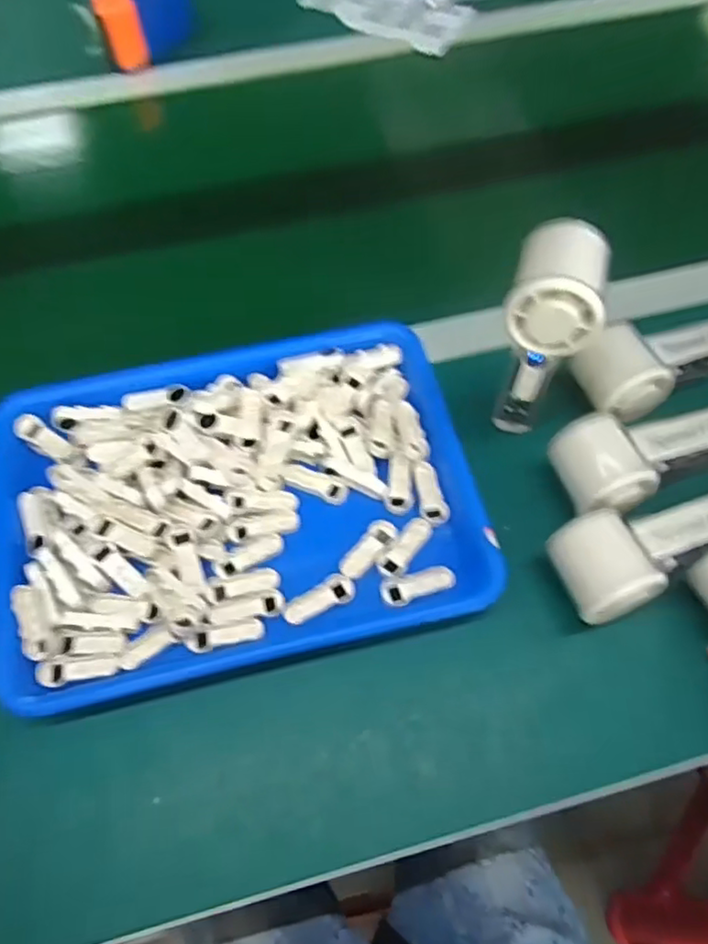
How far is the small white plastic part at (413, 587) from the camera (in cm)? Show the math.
Opposite edges: (380, 593), (455, 580)
Real size ≈ 5.3 cm
Size in the image = sqrt((455 - 380)^2 + (593 - 580)^2) = 76 px
Focal length ≈ 630 px
Distance = focal length * real size / size in the image = 630 * 5.3 / 76 = 43.9 cm
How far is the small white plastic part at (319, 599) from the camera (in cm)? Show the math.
Opposite edges: (286, 622), (353, 581)
Real size ≈ 5.4 cm
Size in the image = sqrt((353 - 286)^2 + (622 - 581)^2) = 79 px
Distance = focal length * real size / size in the image = 630 * 5.4 / 79 = 43.1 cm
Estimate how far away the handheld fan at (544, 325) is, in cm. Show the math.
Opposite edges: (548, 221), (528, 427)
Real size ≈ 14.1 cm
Size in the image = sqrt((548 - 528)^2 + (427 - 221)^2) = 207 px
Distance = focal length * real size / size in the image = 630 * 14.1 / 207 = 42.9 cm
